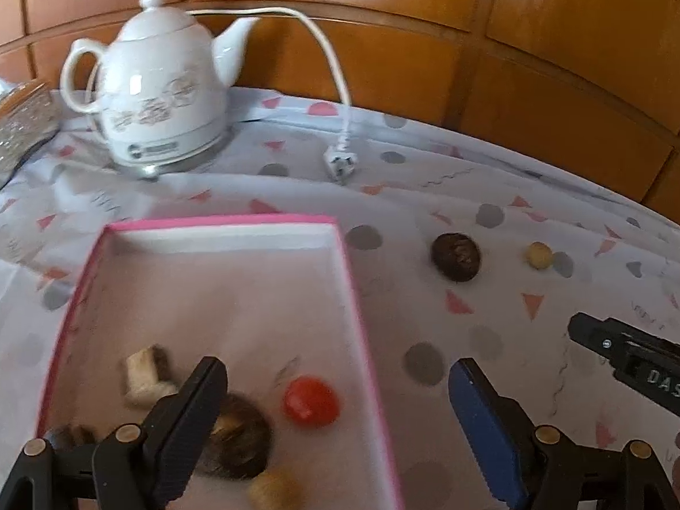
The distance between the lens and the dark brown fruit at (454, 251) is 0.271 m.
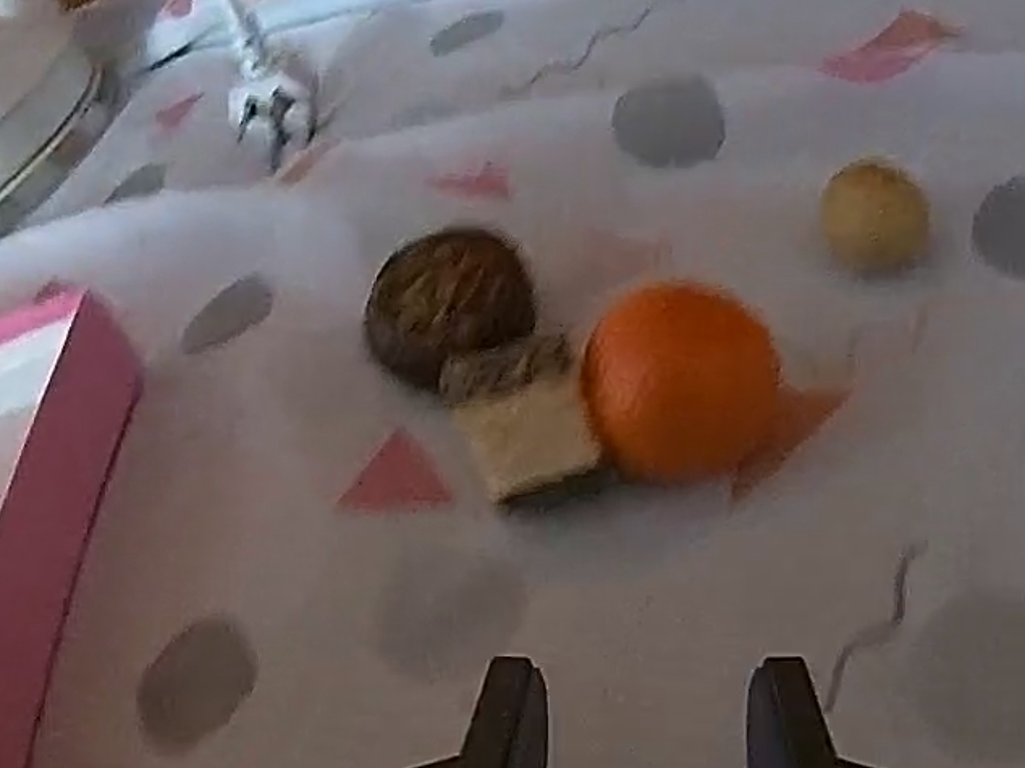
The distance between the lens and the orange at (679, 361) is 0.183 m.
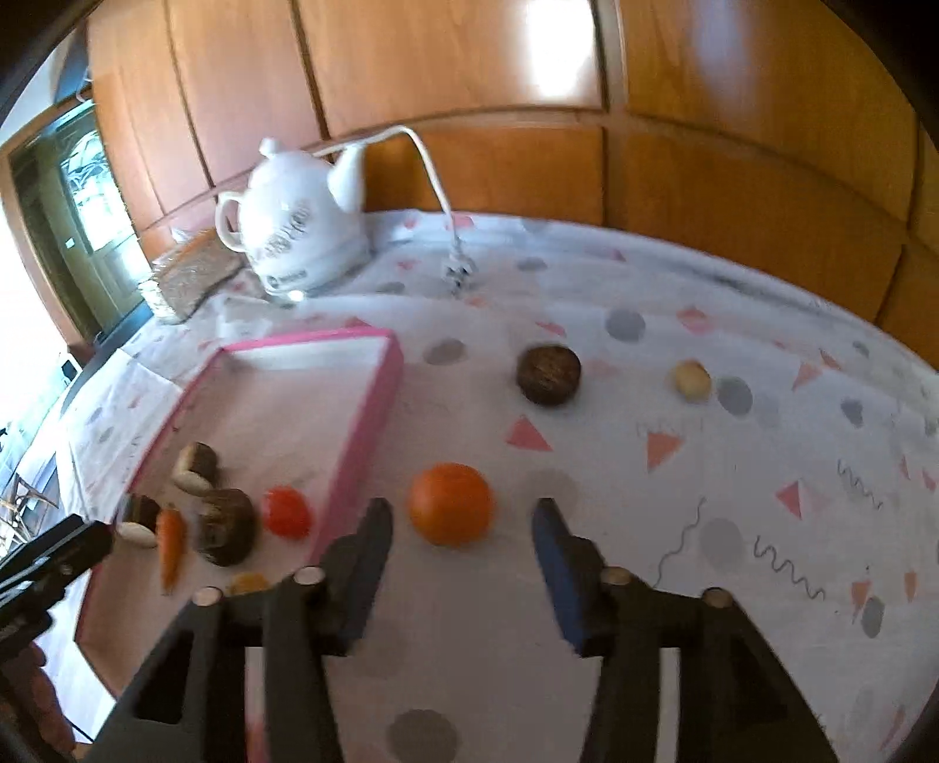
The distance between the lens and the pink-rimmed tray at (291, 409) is 0.245 m.
